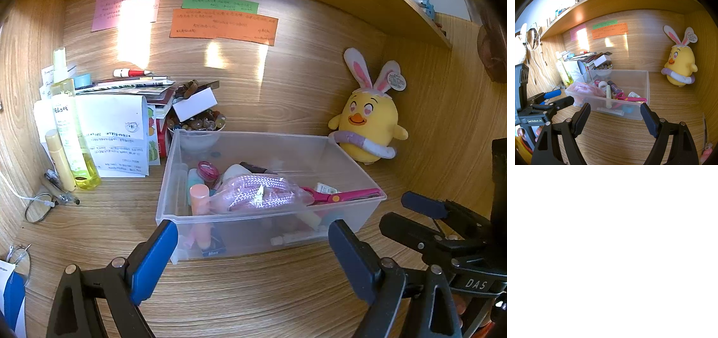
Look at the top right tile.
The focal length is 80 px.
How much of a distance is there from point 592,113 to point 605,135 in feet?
0.286

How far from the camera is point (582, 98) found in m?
0.211

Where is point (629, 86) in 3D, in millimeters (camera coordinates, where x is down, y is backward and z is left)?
(9, -320, -60)

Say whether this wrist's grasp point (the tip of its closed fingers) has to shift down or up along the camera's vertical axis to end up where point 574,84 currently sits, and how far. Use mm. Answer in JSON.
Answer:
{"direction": "up", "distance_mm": 35}

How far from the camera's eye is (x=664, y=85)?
0.291 meters

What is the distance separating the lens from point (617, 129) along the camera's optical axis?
180 millimetres

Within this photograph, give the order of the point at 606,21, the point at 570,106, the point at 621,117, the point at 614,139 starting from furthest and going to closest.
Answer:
1. the point at 606,21
2. the point at 570,106
3. the point at 621,117
4. the point at 614,139

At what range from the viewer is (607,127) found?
0.189m

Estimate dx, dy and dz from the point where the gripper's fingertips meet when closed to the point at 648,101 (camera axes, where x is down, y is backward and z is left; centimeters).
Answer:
(-0.1, -2.1, -6.8)

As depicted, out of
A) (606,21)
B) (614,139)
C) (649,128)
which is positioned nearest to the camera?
(649,128)

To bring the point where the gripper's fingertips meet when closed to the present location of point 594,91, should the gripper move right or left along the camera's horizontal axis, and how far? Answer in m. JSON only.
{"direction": "left", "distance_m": 0.054}

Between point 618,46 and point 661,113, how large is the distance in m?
0.363

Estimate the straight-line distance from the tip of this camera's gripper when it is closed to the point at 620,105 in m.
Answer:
0.045

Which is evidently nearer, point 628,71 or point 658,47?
point 628,71

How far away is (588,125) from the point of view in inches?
7.79

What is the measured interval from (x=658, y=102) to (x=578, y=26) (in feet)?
1.891

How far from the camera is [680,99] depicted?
0.208m

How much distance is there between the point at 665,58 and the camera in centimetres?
33.2

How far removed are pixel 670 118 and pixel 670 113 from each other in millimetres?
20

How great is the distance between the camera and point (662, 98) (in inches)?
9.36

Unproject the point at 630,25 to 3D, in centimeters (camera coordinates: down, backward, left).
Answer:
(-28.7, -29.8, -7.4)

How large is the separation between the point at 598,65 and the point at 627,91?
0.676ft

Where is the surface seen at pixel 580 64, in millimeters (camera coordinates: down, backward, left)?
(-97, -350, 166)

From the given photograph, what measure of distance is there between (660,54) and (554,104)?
45.0 cm

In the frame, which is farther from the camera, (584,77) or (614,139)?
(584,77)

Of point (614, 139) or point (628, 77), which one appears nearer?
point (614, 139)

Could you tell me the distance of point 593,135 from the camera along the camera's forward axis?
0.559ft
